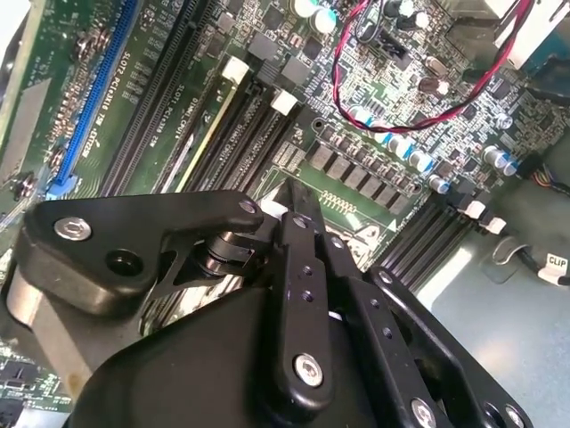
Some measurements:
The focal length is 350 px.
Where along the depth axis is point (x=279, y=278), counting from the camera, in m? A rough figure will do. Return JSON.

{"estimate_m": 0.09}

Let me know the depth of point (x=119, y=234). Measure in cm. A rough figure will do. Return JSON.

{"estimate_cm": 7}

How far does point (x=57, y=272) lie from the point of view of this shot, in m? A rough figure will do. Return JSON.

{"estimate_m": 0.06}

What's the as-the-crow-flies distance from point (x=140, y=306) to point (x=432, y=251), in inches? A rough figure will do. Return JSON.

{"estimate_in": 7}

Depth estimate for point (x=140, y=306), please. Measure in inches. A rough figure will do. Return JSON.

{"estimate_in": 3}

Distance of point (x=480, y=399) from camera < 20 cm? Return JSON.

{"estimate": true}

